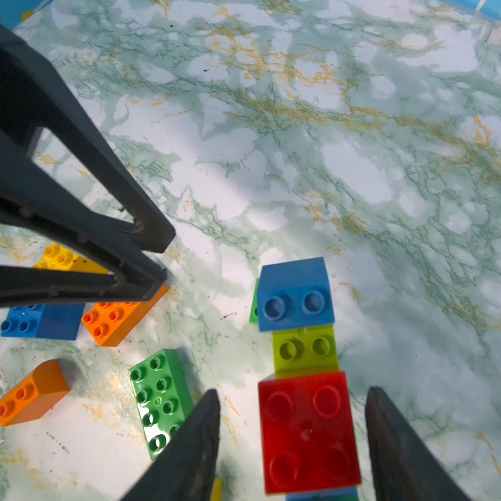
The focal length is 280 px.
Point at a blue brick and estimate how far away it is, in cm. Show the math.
Location: (293, 294)
Endpoints: (257, 300), (330, 290)
Apparent span = √((330 - 257)² + (300 - 290)²) = 74 px
True span ≈ 2.8 cm
Depth = focal length · true span / apparent span = 280 · 2.8 / 74 = 10.6 cm
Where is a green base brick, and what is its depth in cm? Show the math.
Location: (157, 374)
Endpoints: (139, 409), (190, 396)
Apparent span = √((190 - 139)² + (409 - 396)²) = 53 px
True span ≈ 3.7 cm
Depth = focal length · true span / apparent span = 280 · 3.7 / 53 = 19.5 cm
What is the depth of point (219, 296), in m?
0.25
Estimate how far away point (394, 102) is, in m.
0.30
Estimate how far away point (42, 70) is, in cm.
9.7
